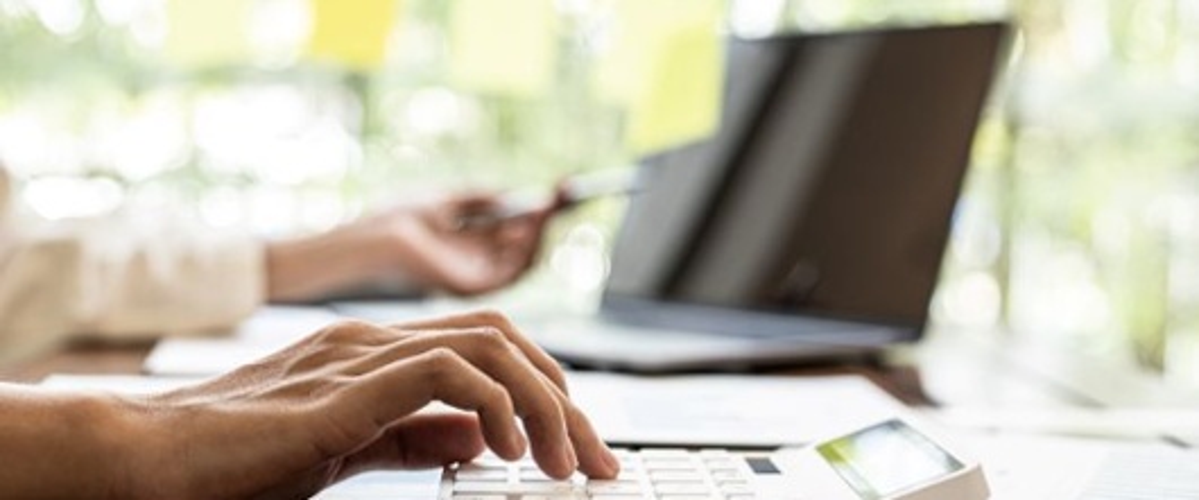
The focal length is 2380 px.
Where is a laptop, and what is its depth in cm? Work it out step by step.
Location: (797, 209)
Endpoints: (598, 367), (1005, 28)
Span in pixels = sqrt((1005 - 598)^2 + (367 - 28)^2) = 530 px
Real span: about 29.3 cm
Depth = focal length * real span / span in pixels = 2380 * 29.3 / 530 = 131.6 cm
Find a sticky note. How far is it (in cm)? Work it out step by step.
Location: (679, 93)
Endpoints: (648, 152), (711, 30)
Span in pixels = sqrt((711 - 648)^2 + (152 - 30)^2) = 137 px
Real span: about 8.1 cm
Depth = focal length * real span / span in pixels = 2380 * 8.1 / 137 = 140.7 cm
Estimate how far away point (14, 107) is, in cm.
170.5
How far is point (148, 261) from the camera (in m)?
1.38
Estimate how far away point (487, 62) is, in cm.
152.7
